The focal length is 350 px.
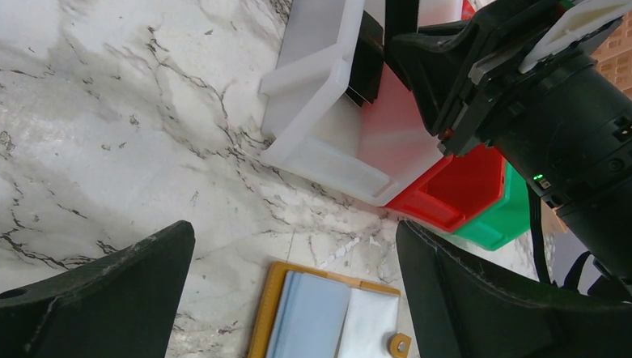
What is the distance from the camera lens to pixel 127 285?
0.093 meters

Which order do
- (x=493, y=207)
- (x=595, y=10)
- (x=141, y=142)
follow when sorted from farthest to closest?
(x=493, y=207) > (x=141, y=142) > (x=595, y=10)

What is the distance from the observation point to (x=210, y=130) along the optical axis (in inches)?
8.63

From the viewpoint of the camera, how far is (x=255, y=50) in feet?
0.797

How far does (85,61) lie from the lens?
6.84 inches

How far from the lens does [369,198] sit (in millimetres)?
274

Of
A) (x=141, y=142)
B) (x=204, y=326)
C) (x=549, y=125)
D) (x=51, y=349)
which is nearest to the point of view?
(x=51, y=349)

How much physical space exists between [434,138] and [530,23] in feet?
0.371

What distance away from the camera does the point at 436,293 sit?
0.104 m

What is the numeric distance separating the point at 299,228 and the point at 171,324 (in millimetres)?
149

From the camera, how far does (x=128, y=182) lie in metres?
0.185

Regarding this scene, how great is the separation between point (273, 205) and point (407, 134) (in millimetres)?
119

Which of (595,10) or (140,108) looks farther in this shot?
(140,108)

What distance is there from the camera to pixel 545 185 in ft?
0.570

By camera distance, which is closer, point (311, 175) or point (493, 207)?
point (311, 175)

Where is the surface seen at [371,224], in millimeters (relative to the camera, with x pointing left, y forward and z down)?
(-51, 325, 43)

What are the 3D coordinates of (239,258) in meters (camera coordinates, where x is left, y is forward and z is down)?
(0.051, 0.230, 0.053)

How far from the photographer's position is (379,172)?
25.8 cm

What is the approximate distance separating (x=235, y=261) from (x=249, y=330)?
1.95 inches

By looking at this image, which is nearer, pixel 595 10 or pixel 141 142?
pixel 595 10

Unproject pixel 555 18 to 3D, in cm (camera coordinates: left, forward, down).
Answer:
(-10.4, 15.3, -7.0)

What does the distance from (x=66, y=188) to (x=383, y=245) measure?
0.259 m
